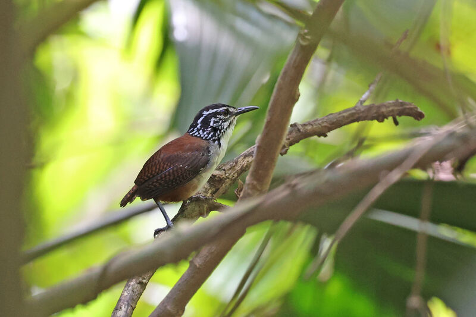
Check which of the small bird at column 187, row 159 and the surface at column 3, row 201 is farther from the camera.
The small bird at column 187, row 159

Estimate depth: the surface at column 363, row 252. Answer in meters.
0.384 m

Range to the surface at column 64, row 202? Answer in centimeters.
67.5 cm

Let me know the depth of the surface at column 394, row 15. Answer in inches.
13.4 in

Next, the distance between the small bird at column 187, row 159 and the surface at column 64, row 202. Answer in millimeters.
258 mm

